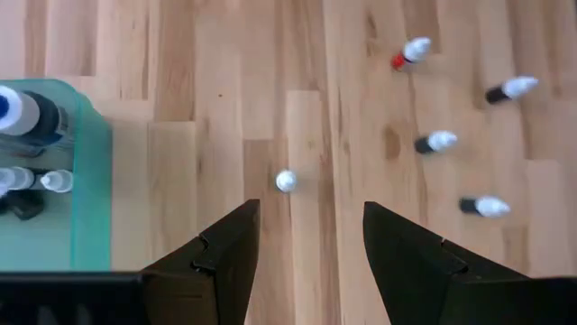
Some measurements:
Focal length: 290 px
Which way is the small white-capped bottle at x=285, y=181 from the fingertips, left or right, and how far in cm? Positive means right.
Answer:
-1.5
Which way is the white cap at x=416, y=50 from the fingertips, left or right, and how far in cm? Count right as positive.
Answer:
+10.8
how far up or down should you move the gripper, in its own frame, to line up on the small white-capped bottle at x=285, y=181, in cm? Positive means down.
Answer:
+3.9
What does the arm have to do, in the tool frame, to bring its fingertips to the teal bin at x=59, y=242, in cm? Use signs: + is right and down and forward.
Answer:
(-21.1, +9.3, +11.5)
